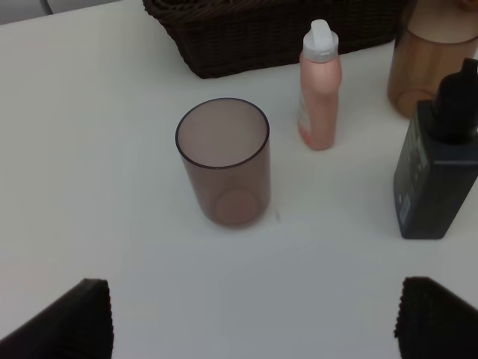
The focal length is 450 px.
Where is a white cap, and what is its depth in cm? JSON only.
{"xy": [320, 43], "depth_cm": 36.4}
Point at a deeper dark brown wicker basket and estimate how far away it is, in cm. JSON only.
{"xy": [262, 37], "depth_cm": 48.0}
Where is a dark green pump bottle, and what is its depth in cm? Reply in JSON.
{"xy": [438, 172], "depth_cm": 30.7}
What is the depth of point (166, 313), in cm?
36.9
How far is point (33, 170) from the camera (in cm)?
45.7
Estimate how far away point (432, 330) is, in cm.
9.9
